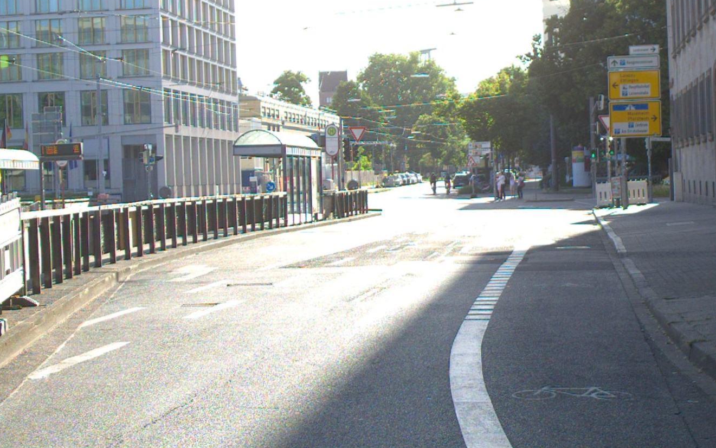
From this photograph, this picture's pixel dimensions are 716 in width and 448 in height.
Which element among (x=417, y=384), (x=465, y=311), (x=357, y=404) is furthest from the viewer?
(x=465, y=311)

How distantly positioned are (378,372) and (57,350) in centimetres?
355

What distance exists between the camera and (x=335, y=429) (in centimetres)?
1119

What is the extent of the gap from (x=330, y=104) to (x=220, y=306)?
45.7 m

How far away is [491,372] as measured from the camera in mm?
14121

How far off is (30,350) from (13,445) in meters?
5.30

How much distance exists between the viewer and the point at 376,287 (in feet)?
80.3

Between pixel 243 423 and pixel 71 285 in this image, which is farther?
pixel 71 285

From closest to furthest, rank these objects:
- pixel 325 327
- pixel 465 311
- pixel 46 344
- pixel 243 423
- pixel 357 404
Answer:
pixel 243 423
pixel 357 404
pixel 46 344
pixel 325 327
pixel 465 311

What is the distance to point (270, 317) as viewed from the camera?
63.8 ft

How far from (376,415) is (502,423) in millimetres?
918

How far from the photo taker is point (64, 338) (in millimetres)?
17648

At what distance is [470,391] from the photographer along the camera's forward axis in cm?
1298

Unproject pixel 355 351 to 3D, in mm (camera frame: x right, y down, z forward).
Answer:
(-23, 1078, 15824)

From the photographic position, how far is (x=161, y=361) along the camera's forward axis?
1518 cm

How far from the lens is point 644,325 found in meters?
18.2

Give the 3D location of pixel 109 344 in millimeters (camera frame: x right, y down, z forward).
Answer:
(-2266, 1086, 16893)

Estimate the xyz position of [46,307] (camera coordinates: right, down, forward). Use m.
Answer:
(-3.22, 0.86, 19.22)

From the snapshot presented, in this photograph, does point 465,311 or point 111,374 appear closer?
point 111,374

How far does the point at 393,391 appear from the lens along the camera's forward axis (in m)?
13.2

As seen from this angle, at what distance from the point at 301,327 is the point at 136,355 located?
296 centimetres

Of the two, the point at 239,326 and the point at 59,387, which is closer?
the point at 59,387

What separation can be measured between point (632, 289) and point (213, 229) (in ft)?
68.2
